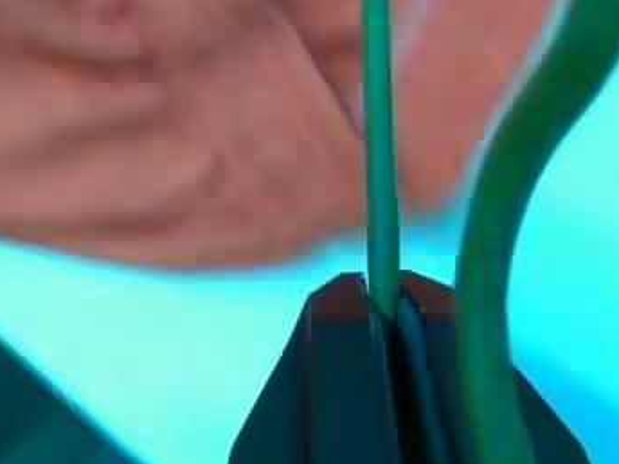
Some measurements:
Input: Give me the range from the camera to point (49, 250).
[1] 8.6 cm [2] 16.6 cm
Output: [2]
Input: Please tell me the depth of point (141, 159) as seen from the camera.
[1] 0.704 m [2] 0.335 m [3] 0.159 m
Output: [3]
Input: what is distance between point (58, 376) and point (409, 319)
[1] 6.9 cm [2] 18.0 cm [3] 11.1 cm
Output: [3]
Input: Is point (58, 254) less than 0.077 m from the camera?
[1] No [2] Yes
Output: [1]
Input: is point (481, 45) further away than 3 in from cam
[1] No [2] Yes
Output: [2]
